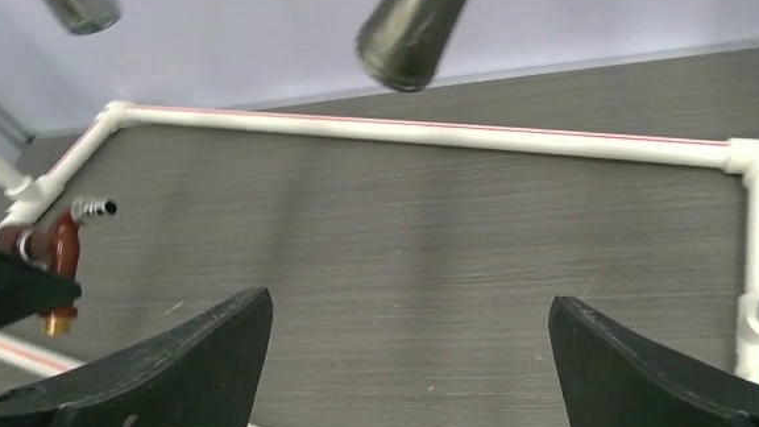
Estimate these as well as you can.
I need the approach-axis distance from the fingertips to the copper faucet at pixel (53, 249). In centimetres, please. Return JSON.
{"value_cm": 17.0}

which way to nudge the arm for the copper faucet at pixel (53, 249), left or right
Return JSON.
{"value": "left"}

